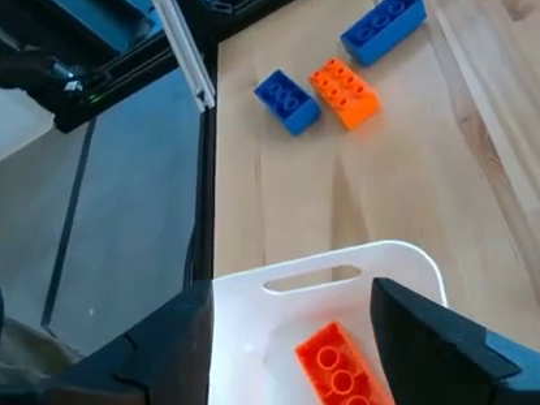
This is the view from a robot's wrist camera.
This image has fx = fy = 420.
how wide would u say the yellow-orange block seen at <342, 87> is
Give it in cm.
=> about 3.2 cm
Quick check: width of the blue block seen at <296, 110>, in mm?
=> about 31 mm
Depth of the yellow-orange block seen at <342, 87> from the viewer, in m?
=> about 0.342 m
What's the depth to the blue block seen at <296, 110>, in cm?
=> about 35.7 cm
